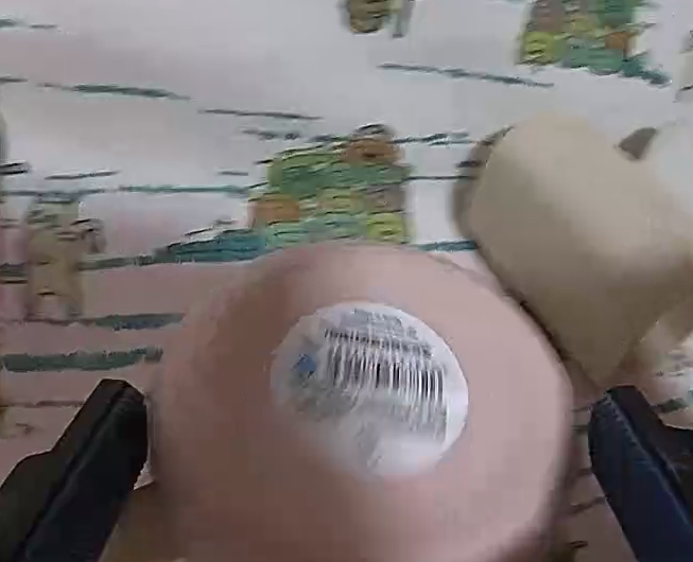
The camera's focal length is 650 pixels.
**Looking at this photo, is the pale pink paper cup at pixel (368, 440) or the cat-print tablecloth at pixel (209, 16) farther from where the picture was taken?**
cat-print tablecloth

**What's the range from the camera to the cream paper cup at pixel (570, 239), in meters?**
0.238

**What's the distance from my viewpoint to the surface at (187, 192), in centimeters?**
25.0

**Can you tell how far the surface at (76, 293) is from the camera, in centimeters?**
22.5

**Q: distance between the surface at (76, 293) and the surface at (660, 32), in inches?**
11.3

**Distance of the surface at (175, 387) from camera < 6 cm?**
No

